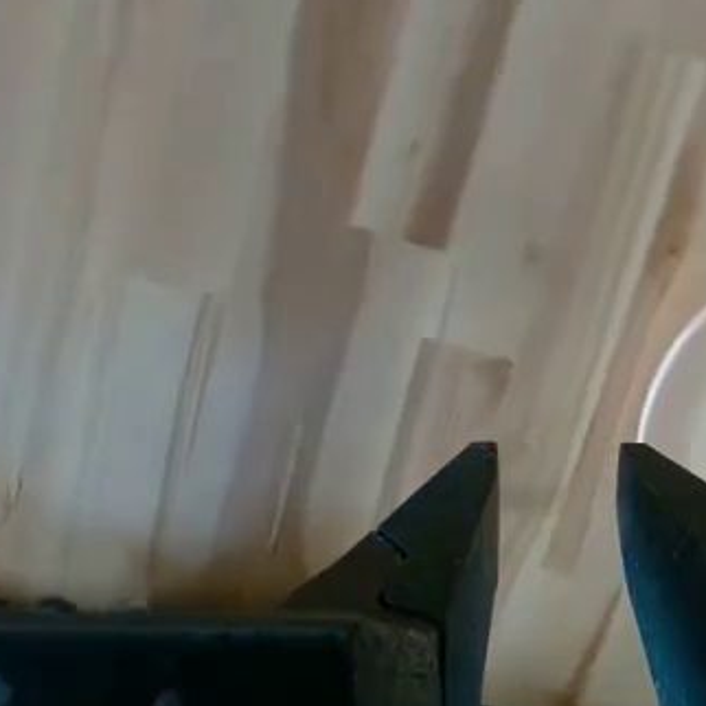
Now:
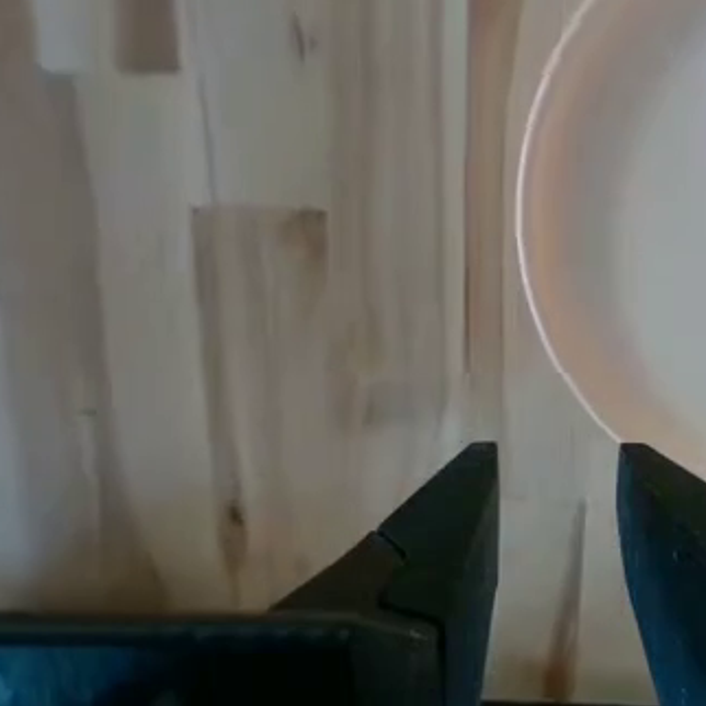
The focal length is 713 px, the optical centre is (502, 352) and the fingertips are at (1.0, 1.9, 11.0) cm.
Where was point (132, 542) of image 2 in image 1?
[296, 553]
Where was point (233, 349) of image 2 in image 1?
[418, 436]
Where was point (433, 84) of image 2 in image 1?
[607, 303]
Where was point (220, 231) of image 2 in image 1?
[437, 357]
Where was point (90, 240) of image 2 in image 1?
[344, 340]
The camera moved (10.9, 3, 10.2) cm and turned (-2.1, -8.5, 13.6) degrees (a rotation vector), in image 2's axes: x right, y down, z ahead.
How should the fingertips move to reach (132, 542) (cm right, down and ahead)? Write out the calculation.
In image 1: (296, 553)
Lens distortion: small
Corrected for the turn = (296, 553) rotated by (2.1, 8.5, -13.6) degrees = (455, 549)
Parallax in x = 455 - 132 = 323 px
Pixels from centre = 455 - 502 = -47 px
Depth = (focal length * move right - pixels from centre * move ahead) / parallax = (713 * 10.9 - (-47) * 10.2) / 323 = (7771.7 - (-479.4)) / 323 = 8251.1 / 323 = 25.5 cm
Right of the camera ≈ -13.4 cm
Down from the camera ≈ 6.9 cm
From the fingertips = (right, down, depth) - fingertips = (-13.4, 6.9, 25.5) - (1.0, 1.9, 11.0) = (-14.4, 5.0, 14.5) cm
Between the fingers? no
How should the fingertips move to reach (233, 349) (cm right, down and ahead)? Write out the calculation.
In image 1: (418, 436)
Lens distortion: small
Corrected for the turn = (418, 436) rotated by (2.1, 8.5, -13.6) degrees = (542, 414)
Parallax in x = 542 - 233 = 309 px
Pixels from centre = 542 - 502 = 40 px
Depth = (focal length * move right - pixels from centre * move ahead) / parallax = (713 * 10.9 - 40 * 10.2) / 309 = (7771.7 - 408) / 309 = 7363.7 / 309 = 23.8 cm
Right of the camera = (x - centre x) * depth / focal length = (233 - 502) * 23.8 / 713 = -9.0 cm
Down from the camera = (y - centre y) * depth / focal length = (349 - 352) * 23.8 / 713 = -0.1 cm
From the fingertips = (right, down, depth) - fingertips = (-9.0, -0.1, 23.8) - (1.0, 1.9, 11.0) = (-10.0, -2.0, 12.8) cm
Between the fingers? no
